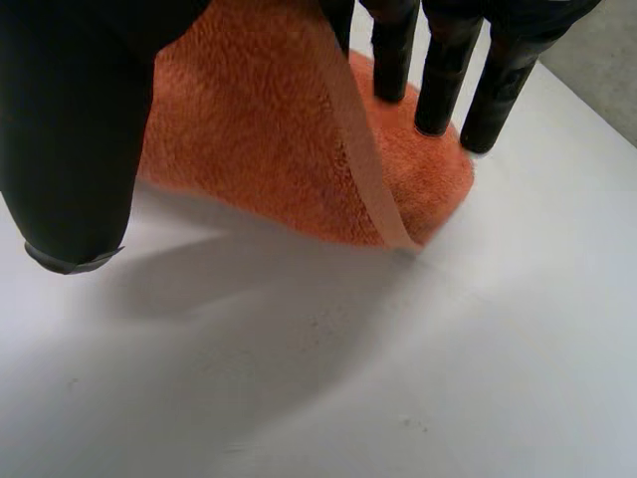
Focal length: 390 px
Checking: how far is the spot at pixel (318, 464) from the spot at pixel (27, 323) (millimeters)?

95

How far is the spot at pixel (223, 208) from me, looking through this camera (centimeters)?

16.4

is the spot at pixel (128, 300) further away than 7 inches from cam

No.

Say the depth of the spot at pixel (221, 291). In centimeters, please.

14.1

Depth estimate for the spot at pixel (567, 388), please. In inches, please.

7.3

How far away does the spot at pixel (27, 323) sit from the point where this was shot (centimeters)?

11.1

